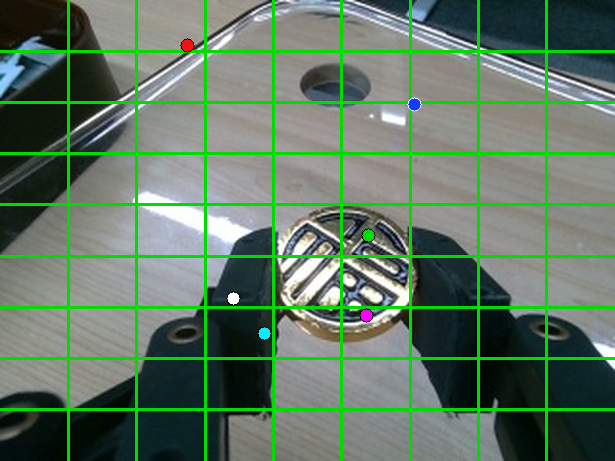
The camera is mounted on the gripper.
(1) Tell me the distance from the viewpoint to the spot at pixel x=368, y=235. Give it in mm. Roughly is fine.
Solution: 94 millimeters or so.
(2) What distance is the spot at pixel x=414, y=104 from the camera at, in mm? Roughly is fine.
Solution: Around 287 millimeters.
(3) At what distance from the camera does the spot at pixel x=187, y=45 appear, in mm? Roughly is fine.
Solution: It's about 328 millimeters away.
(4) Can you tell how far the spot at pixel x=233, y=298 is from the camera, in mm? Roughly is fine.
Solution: I'd estimate 72 millimeters.
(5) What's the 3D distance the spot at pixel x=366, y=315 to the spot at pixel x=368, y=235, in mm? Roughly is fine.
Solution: Roughly 19 millimeters in a straight line.
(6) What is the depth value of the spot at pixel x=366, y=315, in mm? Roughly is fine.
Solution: Roughly 84 millimeters from the viewpoint.
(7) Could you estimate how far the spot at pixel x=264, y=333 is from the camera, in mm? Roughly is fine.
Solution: Its depth is about 74 millimeters.
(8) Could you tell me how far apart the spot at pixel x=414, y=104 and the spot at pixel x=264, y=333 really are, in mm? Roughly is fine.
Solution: My estimate is 251 millimeters.
